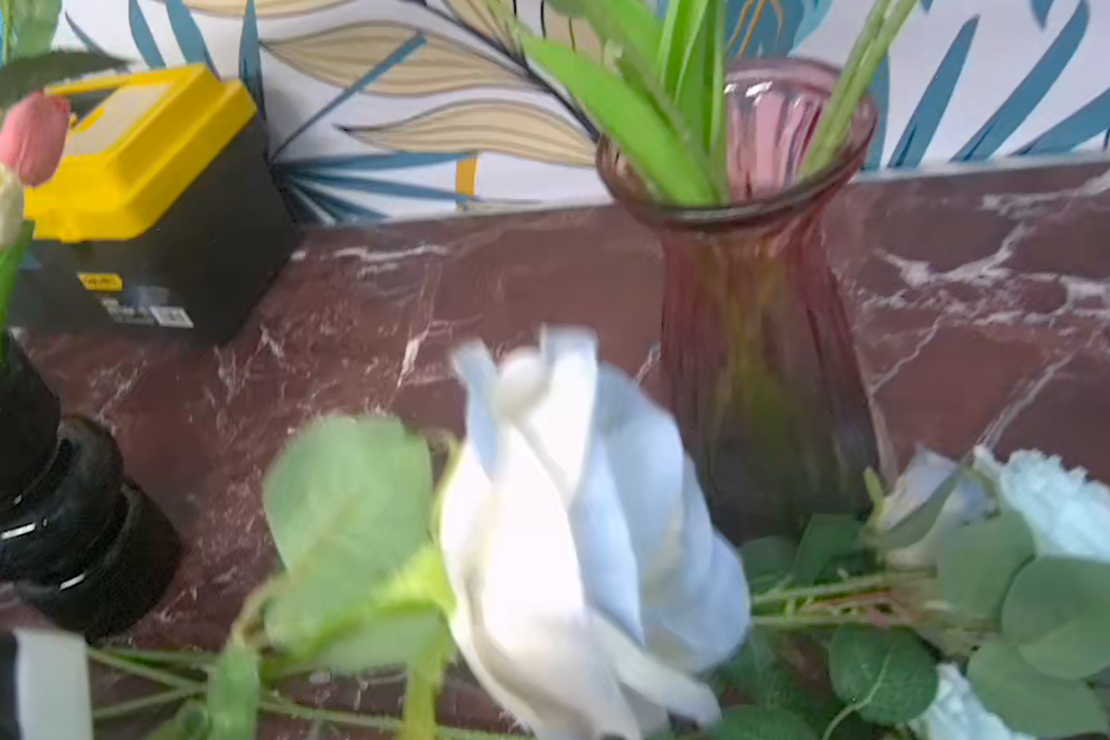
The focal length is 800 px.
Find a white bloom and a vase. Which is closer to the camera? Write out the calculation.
White bloom: at (594, 576), depth ≈ 15.0 cm
Vase: at (760, 358), depth ≈ 33.4 cm
Comparison: 15.0 < 33.4
Answer: white bloom
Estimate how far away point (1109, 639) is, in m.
0.275
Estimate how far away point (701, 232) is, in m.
0.289
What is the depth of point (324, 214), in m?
0.820
